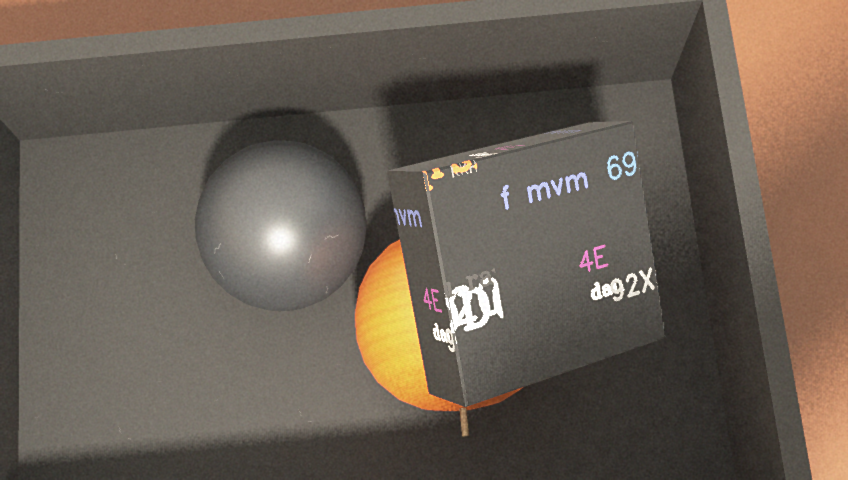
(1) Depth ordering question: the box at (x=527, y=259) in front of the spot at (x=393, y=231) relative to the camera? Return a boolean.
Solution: True
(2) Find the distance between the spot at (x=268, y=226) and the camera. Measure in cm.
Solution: I'd say 45.3 cm.
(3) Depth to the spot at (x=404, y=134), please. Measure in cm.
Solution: Maybe 53.2 cm.
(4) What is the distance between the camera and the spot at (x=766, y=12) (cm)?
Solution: The camera is 54.8 cm from the spot at (x=766, y=12).
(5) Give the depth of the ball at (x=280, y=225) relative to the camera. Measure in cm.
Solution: Close to 45.4 cm.
